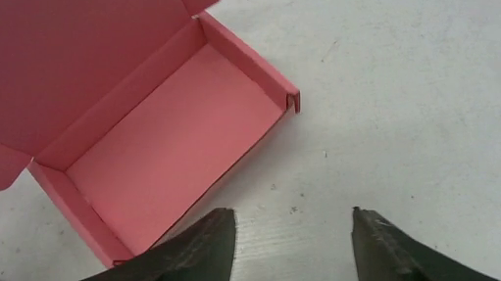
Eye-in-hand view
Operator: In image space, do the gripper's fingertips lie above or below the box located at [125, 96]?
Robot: below
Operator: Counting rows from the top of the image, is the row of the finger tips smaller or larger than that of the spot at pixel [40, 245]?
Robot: smaller
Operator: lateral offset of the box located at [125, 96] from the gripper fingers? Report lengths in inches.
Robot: 3.8 in left
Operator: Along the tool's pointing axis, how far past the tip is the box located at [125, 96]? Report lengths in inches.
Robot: 3.4 in
